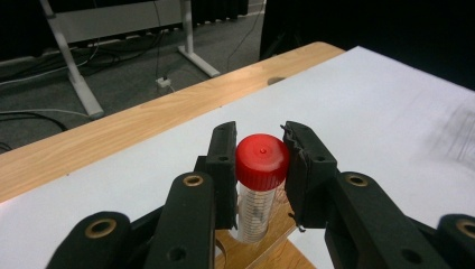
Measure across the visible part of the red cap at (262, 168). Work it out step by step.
Physical span ≈ 2.0 cm
Endpoints: (262, 135), (262, 191)
Apparent span = 191 - 135 = 56 px
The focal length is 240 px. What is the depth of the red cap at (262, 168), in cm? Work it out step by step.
Distance = focal length * physical span / apparent span = 240 * 2.0 / 56 = 8.6 cm
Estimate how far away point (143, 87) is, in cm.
147.4
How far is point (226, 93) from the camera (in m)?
0.41
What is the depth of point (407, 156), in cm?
30.3
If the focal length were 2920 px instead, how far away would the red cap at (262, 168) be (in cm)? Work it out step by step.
Distance = focal length * physical span / apparent span = 2920 * 2.0 / 56 = 104.3 cm
